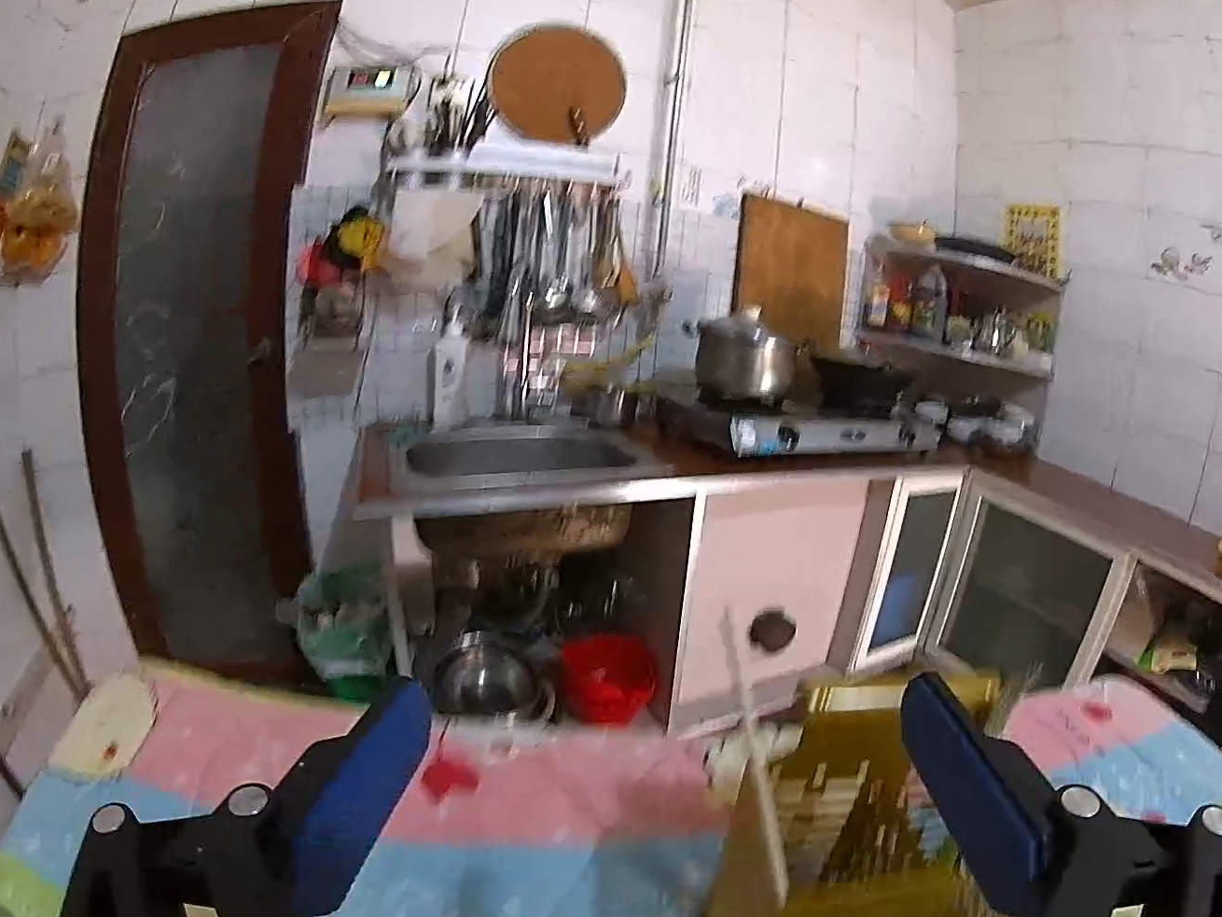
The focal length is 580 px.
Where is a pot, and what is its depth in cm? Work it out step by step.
Location: (746, 361)
Endpoints: (695, 361), (795, 361)
Size in pixels = 795 - 695 = 100 px
True size: about 23.5 cm
Distance = focal length * true size / size in pixels = 580 * 23.5 / 100 = 136.3 cm
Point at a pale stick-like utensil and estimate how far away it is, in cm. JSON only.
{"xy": [760, 767], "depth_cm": 22.6}
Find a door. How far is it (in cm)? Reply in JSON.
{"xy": [186, 319], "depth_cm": 97.3}
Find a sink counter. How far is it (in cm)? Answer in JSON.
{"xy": [521, 459], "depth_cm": 111.0}
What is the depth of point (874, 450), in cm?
138.2
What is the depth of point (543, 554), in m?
1.08
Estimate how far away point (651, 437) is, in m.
1.34
